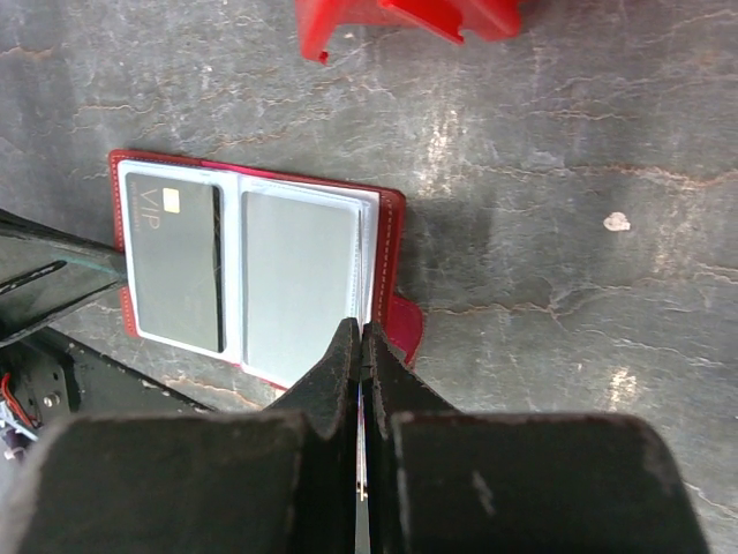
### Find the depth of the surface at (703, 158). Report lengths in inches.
About 5in from the camera.

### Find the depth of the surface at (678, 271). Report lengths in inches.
About 5in from the camera.

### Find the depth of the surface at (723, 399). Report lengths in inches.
About 6in from the camera.

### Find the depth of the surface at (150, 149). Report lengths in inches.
About 9in from the camera.

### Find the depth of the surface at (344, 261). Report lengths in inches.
About 7in from the camera.

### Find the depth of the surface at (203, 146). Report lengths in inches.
About 8in from the camera.

